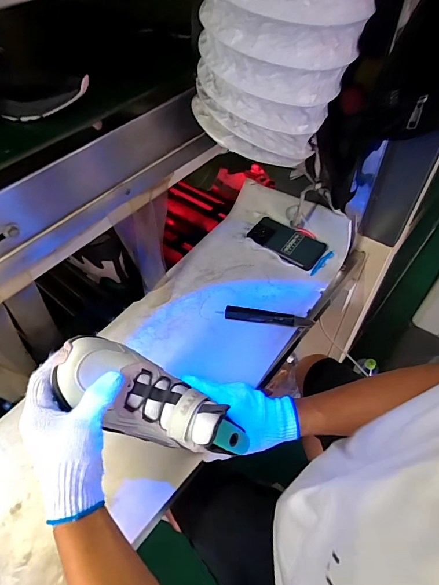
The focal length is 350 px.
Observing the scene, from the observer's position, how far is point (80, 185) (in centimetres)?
50.6

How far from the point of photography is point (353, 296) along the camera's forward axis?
3.017 feet

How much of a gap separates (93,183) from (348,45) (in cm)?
38.0

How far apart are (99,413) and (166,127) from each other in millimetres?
455

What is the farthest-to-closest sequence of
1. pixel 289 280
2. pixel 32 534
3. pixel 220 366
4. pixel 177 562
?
1. pixel 177 562
2. pixel 289 280
3. pixel 220 366
4. pixel 32 534

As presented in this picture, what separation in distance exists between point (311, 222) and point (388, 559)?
2.144 ft

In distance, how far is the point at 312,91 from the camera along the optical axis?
456 mm

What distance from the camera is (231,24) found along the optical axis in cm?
41.9

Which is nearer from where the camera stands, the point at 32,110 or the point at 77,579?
the point at 77,579

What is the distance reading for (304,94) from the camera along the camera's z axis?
0.45 metres

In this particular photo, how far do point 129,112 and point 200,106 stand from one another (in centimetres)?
11.4

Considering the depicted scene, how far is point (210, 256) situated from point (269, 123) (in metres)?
0.33

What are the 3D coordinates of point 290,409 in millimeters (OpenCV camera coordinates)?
(108, 177, 532)

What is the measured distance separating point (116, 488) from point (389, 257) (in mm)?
686

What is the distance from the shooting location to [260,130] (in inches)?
20.16

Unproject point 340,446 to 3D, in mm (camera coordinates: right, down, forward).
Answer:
(170, 217, 492)

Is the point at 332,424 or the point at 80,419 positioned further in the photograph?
the point at 332,424

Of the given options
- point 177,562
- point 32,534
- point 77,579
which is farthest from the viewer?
point 177,562

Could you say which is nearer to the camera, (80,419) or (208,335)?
(80,419)

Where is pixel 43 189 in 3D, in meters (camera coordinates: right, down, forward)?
(-0.236, -0.138, 0.469)

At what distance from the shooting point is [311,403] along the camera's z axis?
1.755 ft

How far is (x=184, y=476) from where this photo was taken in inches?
20.29

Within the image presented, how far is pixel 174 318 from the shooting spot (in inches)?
26.89
